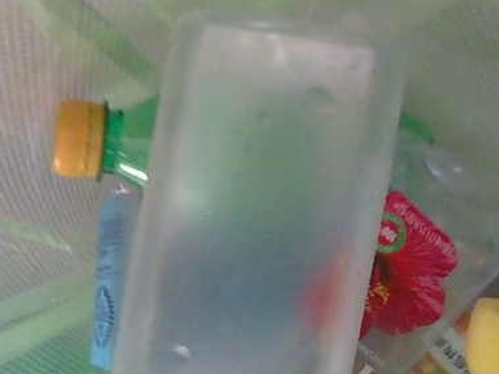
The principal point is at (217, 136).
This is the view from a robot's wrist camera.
Locate the blue-capped bottle in 3D relative to the camera. Output x, y, z in cm, where the axes are x forward, y left, z up.
(24.1, 4.6, -3.5)
